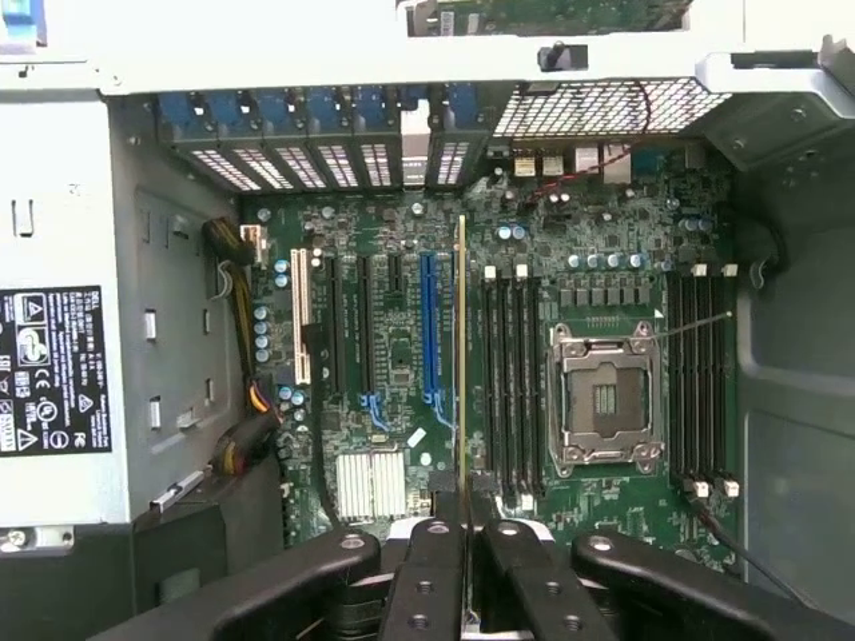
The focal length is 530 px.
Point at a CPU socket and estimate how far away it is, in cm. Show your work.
Position in the image: (604, 381)
Endpoints: (602, 338), (606, 462)
Apparent size = √((606 - 602)² + (462 - 338)²) = 124 px
Real size ≈ 8.3 cm
Distance = focal length · real size / apparent size = 530 · 8.3 / 124 = 35.5 cm
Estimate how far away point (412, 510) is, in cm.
35.0
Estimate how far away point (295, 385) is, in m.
0.345
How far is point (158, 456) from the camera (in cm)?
22.7
